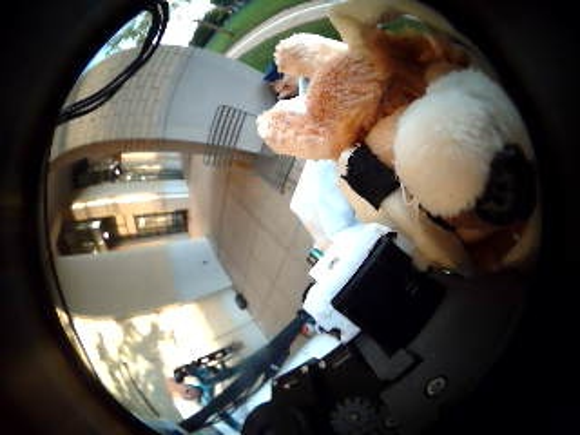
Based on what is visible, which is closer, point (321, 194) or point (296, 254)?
point (321, 194)

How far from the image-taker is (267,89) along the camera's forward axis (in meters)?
1.030

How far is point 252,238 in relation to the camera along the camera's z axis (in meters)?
2.059

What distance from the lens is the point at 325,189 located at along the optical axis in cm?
22.4

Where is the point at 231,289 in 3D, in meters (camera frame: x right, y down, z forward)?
(-1.363, 1.755, 2.818)

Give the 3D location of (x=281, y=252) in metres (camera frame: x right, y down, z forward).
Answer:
(-0.094, 0.476, 1.650)

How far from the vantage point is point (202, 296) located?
7.711 feet

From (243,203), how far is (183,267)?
7.880 feet

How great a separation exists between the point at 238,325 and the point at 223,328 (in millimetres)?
307

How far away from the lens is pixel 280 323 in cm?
182.9

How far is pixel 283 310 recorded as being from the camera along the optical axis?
1.740m

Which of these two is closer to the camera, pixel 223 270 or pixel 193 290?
pixel 193 290

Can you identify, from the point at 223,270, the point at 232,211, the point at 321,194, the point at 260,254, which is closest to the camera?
the point at 321,194

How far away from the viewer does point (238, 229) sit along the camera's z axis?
7.715 ft

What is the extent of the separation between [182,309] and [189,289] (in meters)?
0.501

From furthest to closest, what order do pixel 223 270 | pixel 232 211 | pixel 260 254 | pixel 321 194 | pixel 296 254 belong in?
pixel 223 270
pixel 232 211
pixel 260 254
pixel 296 254
pixel 321 194

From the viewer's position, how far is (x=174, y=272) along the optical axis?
2459mm

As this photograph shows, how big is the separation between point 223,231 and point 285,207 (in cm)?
195.4

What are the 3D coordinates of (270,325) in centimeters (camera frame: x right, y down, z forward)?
(-32.8, 197.2, 200.2)

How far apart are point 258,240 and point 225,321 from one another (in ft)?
6.381

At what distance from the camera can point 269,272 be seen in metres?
1.862

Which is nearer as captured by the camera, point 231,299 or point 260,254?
point 260,254

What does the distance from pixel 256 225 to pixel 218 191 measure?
1637mm
